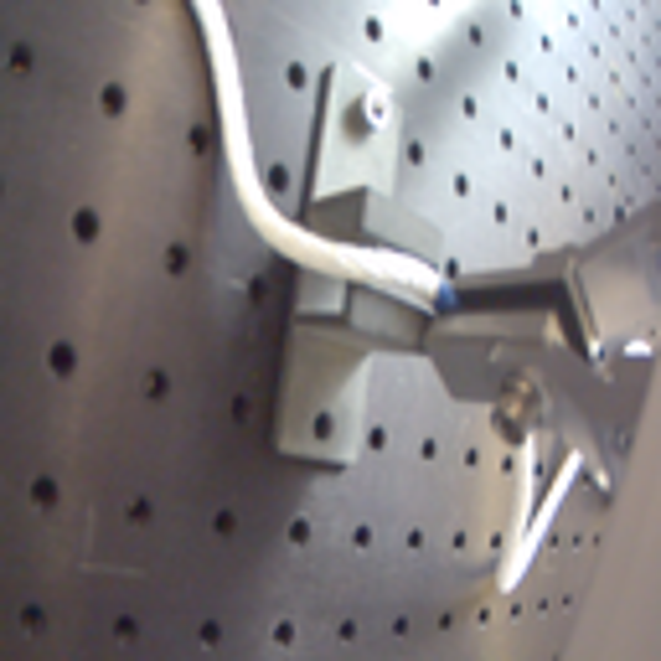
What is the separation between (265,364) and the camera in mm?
149

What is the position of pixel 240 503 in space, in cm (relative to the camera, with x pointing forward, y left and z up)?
(14.5, 2.6, -3.5)

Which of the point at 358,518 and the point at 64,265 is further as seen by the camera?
the point at 358,518

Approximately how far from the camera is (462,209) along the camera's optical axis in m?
0.196

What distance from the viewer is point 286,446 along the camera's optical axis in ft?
0.486

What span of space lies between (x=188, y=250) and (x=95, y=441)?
1.70 inches

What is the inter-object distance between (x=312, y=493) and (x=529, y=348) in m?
0.078

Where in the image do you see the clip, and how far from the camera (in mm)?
[333, 286], 142 mm

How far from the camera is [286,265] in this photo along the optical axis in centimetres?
15.2

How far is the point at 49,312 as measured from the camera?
0.374 ft

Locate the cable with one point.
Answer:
(338, 245)

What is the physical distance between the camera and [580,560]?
0.263m

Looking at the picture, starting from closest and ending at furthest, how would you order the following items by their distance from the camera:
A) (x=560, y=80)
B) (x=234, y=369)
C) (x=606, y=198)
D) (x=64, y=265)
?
(x=64, y=265) → (x=234, y=369) → (x=560, y=80) → (x=606, y=198)

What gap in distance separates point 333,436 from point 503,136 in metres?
0.127

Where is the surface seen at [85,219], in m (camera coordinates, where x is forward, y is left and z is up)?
(0.129, 0.064, 0.022)

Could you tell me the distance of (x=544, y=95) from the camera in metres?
0.232

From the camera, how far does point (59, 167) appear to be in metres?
0.114

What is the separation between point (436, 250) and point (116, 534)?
101mm

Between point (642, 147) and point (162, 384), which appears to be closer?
point (162, 384)
